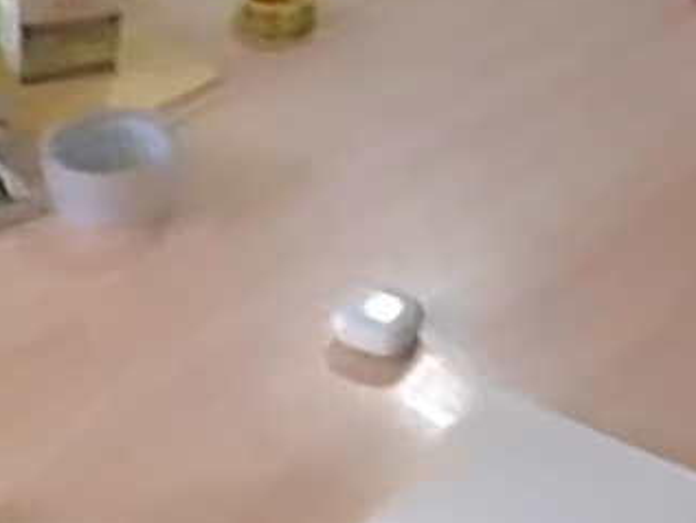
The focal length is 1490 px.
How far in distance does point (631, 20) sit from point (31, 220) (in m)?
0.54

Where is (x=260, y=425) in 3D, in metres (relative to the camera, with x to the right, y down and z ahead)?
(-0.049, 0.091, 0.832)

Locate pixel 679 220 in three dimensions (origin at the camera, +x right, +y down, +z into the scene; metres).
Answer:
(0.236, -0.029, 1.067)

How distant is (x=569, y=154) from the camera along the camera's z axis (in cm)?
111.8

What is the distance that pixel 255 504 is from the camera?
0.81m

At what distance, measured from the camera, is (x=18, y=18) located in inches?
42.09

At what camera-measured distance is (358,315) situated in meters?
0.88

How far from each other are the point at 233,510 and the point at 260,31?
51.3 centimetres

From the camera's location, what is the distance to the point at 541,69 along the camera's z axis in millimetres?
1194

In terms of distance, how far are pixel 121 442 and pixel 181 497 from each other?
0.143 ft

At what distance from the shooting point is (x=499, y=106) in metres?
1.17

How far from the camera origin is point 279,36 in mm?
1198

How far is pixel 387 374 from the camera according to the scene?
2.883ft

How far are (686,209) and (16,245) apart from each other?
0.47 m

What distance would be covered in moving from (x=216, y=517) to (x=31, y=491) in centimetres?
9.9

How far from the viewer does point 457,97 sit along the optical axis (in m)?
1.20

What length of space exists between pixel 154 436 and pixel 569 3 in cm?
62.7

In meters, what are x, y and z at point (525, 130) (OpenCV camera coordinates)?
(0.136, -0.100, 1.144)

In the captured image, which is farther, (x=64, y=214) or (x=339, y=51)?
(x=339, y=51)
